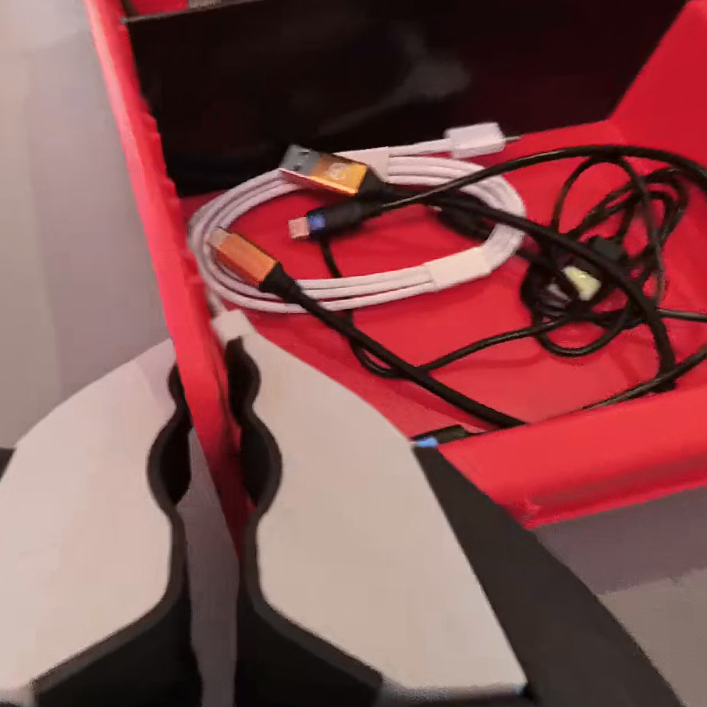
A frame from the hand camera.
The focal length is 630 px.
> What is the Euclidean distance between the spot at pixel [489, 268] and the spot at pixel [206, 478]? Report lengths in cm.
about 12.2 cm
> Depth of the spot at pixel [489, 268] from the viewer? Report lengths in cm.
about 23.5 cm
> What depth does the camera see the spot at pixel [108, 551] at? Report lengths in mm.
about 71 mm
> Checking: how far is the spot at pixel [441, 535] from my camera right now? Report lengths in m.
about 0.083 m
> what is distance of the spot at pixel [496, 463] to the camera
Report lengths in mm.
about 145 mm
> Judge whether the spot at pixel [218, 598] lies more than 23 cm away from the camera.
nope
